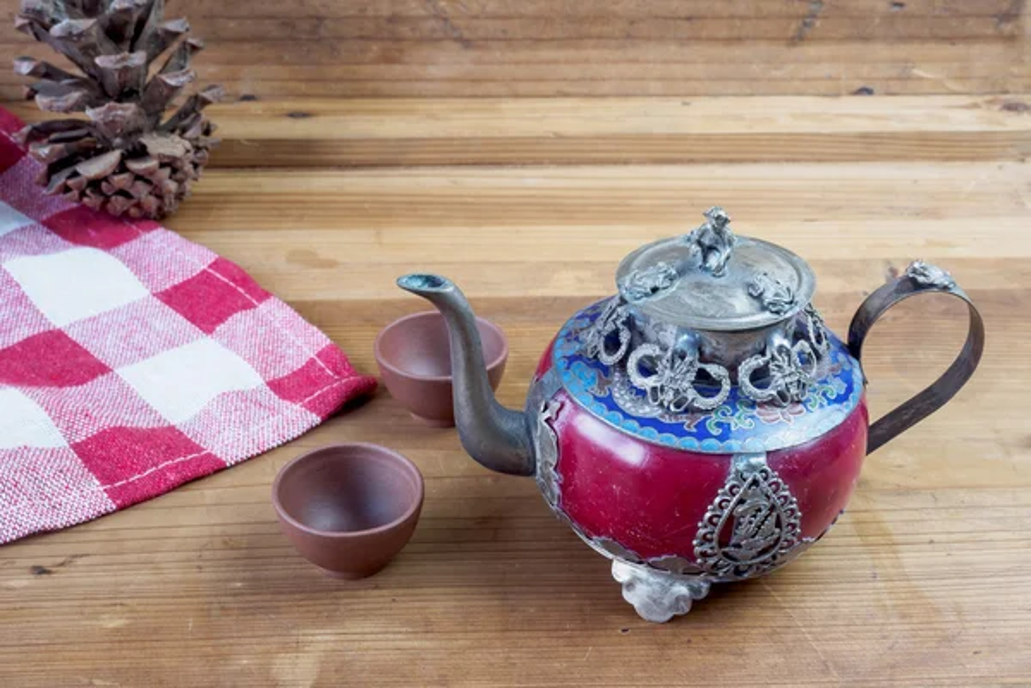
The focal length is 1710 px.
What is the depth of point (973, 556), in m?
0.553
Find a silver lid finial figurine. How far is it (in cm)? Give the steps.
Pixel: (713, 241)
Endpoints: (713, 276), (715, 205)
Apparent size = sqrt((715 - 713)**2 + (276 - 205)**2) = 71 px
Physical size ~ 2.0 cm
Distance from the camera = focal length * physical size / apparent size = 1710 * 2.0 / 71 = 48.2 cm
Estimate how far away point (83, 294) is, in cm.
67.3
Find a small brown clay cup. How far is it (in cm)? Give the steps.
Pixel: (349, 506)
Endpoints: (275, 509), (421, 503)
Apparent size = sqrt((421 - 275)**2 + (509 - 503)**2) = 146 px
Physical size ~ 4.7 cm
Distance from the camera = focal length * physical size / apparent size = 1710 * 4.7 / 146 = 55.0 cm
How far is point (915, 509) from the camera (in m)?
0.574
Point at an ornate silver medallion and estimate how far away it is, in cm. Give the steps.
Pixel: (748, 523)
Endpoints: (724, 578), (765, 454)
Apparent size = sqrt((765 - 724)**2 + (578 - 454)**2) = 131 px
Physical size ~ 3.8 cm
Distance from the camera = focal length * physical size / apparent size = 1710 * 3.8 / 131 = 49.6 cm
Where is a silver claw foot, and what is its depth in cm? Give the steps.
Pixel: (657, 590)
Endpoints: (612, 577), (700, 599)
Apparent size = sqrt((700 - 612)**2 + (599 - 577)**2) = 91 px
Physical size ~ 2.7 cm
Distance from the camera = focal length * physical size / apparent size = 1710 * 2.7 / 91 = 50.7 cm
